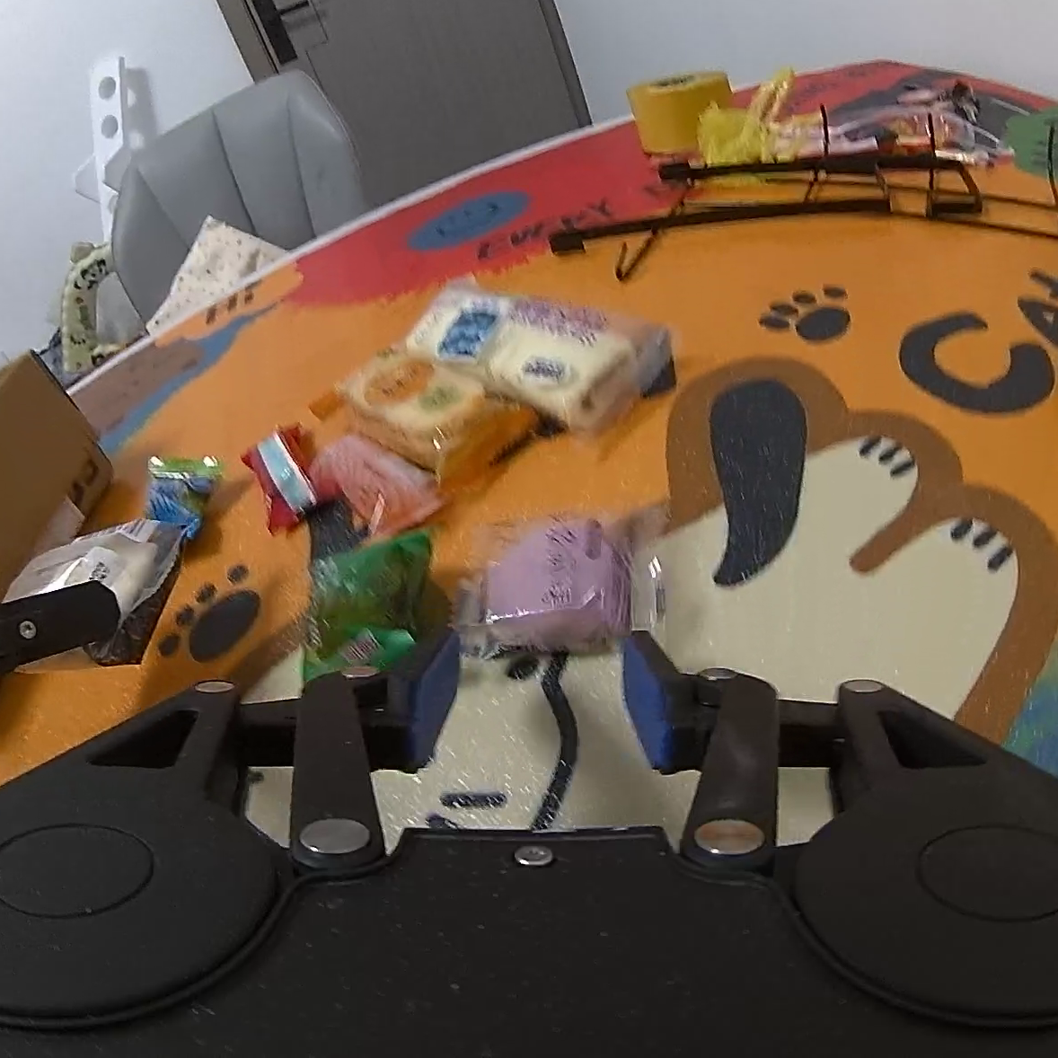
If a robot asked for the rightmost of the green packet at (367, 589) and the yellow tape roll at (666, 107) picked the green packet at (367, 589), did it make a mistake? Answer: Yes.
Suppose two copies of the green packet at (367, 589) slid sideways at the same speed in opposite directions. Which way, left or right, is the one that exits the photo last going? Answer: Right.
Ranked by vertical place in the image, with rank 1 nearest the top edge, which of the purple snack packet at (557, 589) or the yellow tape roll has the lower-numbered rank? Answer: The yellow tape roll.
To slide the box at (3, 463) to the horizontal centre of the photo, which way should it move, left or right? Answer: Right.
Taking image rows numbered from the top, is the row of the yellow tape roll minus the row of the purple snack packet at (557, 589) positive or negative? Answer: Negative.
